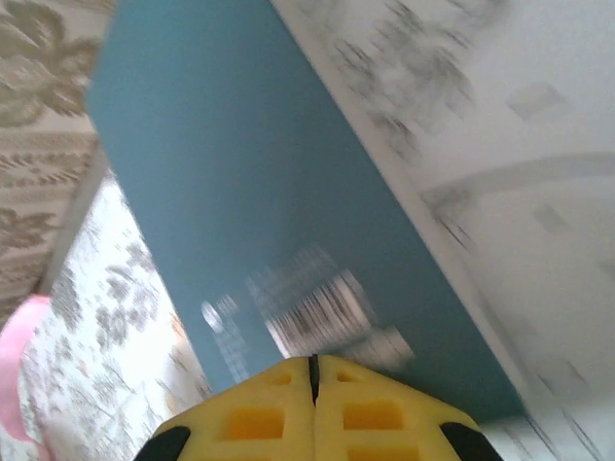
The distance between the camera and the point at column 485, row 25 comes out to 3 in.
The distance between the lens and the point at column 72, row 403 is 11 in.
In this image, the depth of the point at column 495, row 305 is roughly 3 in.
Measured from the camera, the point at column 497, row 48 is 3 in away.
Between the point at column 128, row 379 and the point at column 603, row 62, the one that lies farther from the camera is the point at column 128, row 379.
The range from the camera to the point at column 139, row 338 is 7 in.
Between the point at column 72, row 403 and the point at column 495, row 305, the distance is 12 in.
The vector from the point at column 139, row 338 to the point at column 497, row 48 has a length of 7 in.
